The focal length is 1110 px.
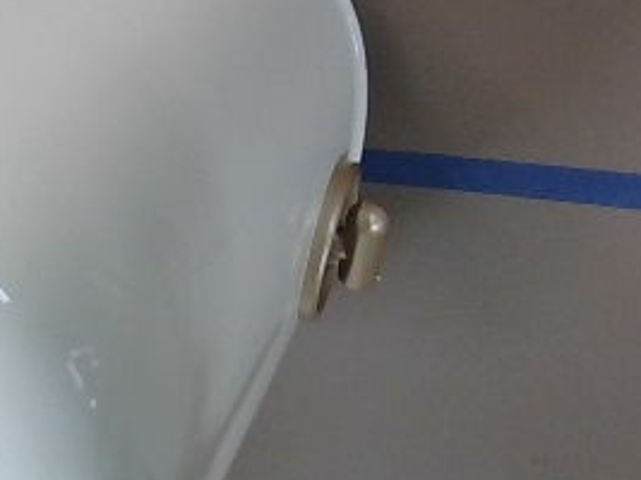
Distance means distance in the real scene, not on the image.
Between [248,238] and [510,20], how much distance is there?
10.1 centimetres

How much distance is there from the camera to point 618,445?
0.325 metres

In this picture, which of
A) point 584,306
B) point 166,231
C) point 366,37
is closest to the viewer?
point 166,231

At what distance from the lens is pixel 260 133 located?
8.37 inches

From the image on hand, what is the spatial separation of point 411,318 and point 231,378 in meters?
0.122

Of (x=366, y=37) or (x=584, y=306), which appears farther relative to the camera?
(x=584, y=306)

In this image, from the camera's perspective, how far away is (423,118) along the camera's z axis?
28.8 cm

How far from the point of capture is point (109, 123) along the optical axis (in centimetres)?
17.9

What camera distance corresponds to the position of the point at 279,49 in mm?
224

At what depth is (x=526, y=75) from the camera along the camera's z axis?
0.906ft

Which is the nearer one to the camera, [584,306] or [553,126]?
[553,126]

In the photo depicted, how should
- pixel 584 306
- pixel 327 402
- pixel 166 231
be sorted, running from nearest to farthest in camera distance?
pixel 166 231, pixel 584 306, pixel 327 402

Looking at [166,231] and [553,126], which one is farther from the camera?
[553,126]

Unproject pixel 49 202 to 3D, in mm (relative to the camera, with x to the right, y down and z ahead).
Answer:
(-40, -6, 163)

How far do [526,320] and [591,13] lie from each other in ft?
0.291

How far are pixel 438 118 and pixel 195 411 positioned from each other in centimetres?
12.7

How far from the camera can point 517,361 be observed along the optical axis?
0.319 meters

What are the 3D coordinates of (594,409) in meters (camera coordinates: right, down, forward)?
(0.078, 0.048, 0.321)

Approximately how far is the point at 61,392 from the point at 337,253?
0.111 m

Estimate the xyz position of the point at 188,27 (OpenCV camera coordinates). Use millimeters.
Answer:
(-24, -39, 204)

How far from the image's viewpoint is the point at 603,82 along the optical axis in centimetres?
27.2

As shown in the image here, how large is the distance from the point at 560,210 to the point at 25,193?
0.553ft

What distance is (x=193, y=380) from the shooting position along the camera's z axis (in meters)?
0.186
